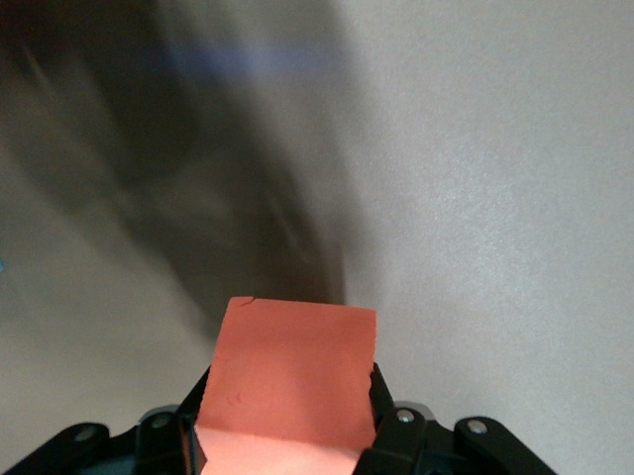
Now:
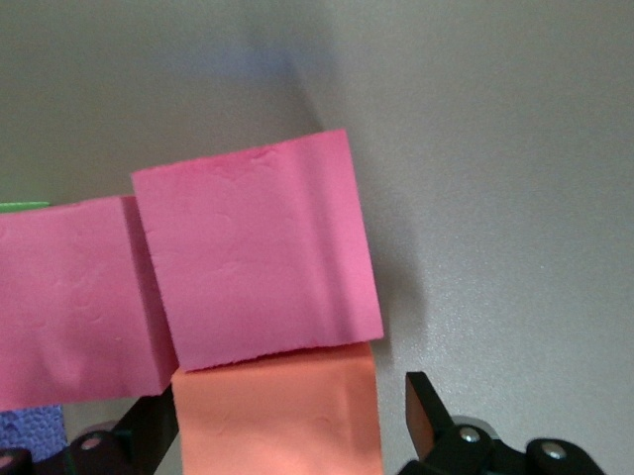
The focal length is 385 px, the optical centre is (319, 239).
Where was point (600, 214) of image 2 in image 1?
out of view
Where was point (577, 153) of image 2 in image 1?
out of view
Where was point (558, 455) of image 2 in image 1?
on the gripper
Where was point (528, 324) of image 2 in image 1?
out of view
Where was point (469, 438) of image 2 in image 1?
on the gripper
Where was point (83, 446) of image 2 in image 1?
on the gripper
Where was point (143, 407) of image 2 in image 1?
on the gripper
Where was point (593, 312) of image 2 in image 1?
out of view
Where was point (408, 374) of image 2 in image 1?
on the gripper
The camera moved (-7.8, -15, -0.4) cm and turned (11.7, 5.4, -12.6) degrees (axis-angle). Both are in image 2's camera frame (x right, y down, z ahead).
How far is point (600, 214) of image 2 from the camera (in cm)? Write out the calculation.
In image 1: out of view, so can't triangulate
Estimated depth ≈ 16.1 cm
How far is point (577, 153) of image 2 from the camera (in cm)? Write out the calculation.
In image 1: out of view, so can't triangulate
Estimated depth ≈ 15.9 cm
